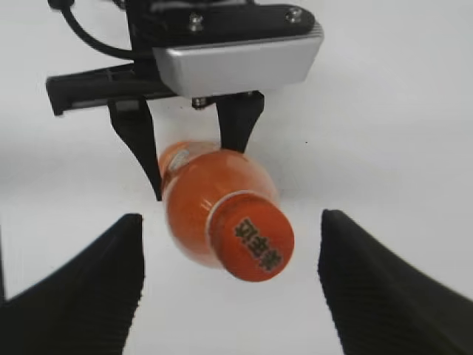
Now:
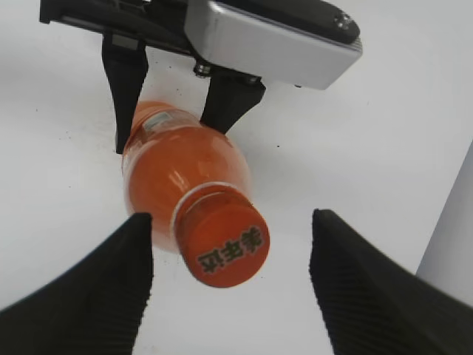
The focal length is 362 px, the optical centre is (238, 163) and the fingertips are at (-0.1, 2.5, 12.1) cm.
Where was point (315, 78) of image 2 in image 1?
[288, 73]
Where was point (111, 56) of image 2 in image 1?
[121, 122]
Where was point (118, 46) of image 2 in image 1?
[123, 111]
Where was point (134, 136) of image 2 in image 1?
[164, 180]
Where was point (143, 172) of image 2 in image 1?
[174, 206]
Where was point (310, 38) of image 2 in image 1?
[265, 43]
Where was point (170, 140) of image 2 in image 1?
[189, 172]
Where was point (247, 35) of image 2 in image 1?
[210, 64]
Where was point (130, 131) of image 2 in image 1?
[160, 177]
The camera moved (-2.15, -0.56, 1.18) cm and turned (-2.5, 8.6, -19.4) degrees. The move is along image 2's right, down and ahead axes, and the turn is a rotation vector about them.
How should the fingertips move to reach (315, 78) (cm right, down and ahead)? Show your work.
In image 1: (288, 73)
Lens distortion: small
With the camera's turn undone = (288, 73) rotated by (2.5, -8.6, 19.4) degrees = (264, 70)
Parallax in x = 264 − 315 = -51 px
Pixels from centre = 264 − 238 = 26 px
Depth = (focal length × move right − pixels from centre × move ahead) / parallax = (362 × (-2.15) − 26 × 1.18) / (-51) = (-778.3 − 30.68) / (-51) = -808.98 / (-51) = 15.9 cm
Right of the camera = (x − centre x) × depth / focal length = (315 − 238) × 15.9 / 362 = 3.4 cm
Down from the camera = (y − centre y) × depth / focal length = (78 − 163) × 15.9 / 362 = -3.7 cm
From the fingertips = (right, down, depth) − fingertips = (3.4, -3.7, 15.9) − (-0.1, 2.5, 12.1) = (3.5, -6.2, 3.8) cm
Between the fingers? no
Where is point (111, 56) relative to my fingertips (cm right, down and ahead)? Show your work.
In image 1: (121, 122)
Lens distortion: small
With the camera's turn undone = (121, 122) rotated by (2.5, -8.6, 19.4) degrees = (82, 55)
Parallax in x = 82 − 111 = -29 px
Pixels from centre = 82 − 238 = -156 px
Depth = (focal length × move right − pixels from centre × move ahead) / parallax = (362 × (-2.15) − (-156) × 1.18) / (-29) = (-778.3 − (-184.08)) / (-29) = -594.22 / (-29) = 20.5 cm
Right of the camera = (x − centre x) × depth / focal length = (111 − 238) × 20.5 / 362 = -7.2 cm
Down from the camera = (y − centre y) × depth / focal length = (56 − 163) × 20.5 / 362 = -6.1 cm
From the fingertips = (right, down, depth) − fingertips = (-7.2, -6.1, 20.5) − (-0.1, 2.5, 12.1) = (-7.1, -8.6, 8.4) cm
Between the fingers? no
